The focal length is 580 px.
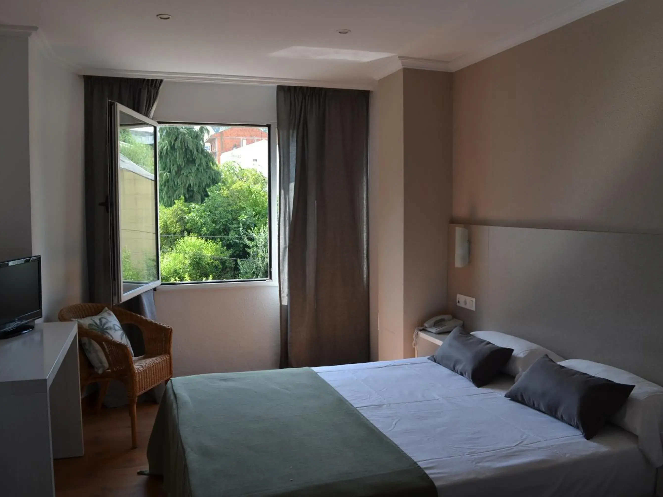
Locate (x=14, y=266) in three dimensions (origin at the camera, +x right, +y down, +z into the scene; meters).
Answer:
(-1.71, 0.10, 3.14)

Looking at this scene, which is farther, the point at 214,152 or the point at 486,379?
the point at 214,152

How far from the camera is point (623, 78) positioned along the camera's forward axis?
281 cm

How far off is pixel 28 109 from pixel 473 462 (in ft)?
10.2

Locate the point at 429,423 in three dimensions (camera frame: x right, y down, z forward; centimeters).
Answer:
(45, 80, 265)

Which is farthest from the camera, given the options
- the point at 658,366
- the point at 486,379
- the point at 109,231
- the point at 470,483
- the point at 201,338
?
the point at 201,338

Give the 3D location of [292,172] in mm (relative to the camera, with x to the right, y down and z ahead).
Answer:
(-325, -646, 4904)

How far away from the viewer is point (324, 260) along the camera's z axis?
4.97 meters

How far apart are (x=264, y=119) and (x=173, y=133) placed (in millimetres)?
784

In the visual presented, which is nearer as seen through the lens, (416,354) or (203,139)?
(416,354)

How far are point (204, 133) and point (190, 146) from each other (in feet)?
0.54

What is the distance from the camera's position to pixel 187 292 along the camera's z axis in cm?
490

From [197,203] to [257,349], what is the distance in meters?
1.38

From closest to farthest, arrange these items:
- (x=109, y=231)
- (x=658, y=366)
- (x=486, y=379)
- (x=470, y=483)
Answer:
(x=470, y=483), (x=658, y=366), (x=486, y=379), (x=109, y=231)

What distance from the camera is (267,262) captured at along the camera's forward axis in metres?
5.18

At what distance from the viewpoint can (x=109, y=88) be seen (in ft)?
14.8

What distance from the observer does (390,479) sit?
2.14m

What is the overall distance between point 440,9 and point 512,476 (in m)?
2.36

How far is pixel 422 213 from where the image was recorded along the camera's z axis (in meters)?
4.24

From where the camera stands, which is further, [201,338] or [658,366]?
[201,338]

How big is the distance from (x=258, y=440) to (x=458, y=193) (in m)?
2.48

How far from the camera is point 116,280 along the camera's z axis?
3.91 metres

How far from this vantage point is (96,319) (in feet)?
12.8
